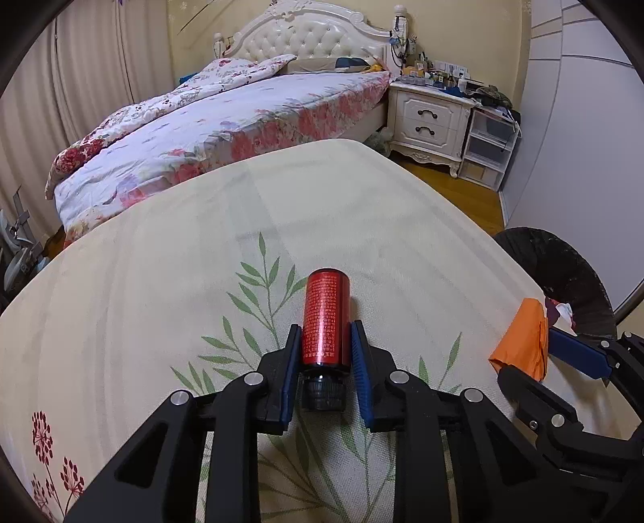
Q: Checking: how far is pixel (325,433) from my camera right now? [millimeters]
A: Roughly 97 mm.
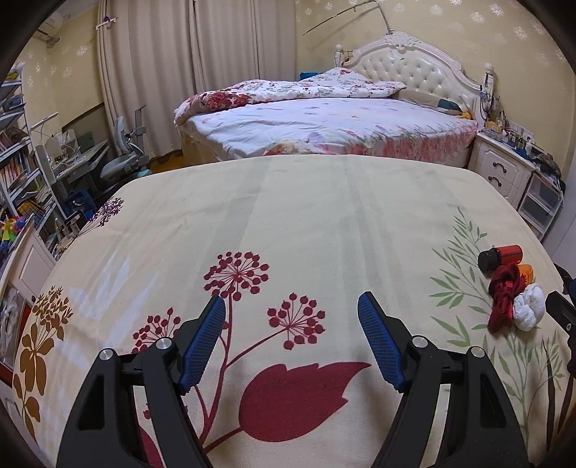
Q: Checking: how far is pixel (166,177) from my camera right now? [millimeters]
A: Roughly 356 mm.
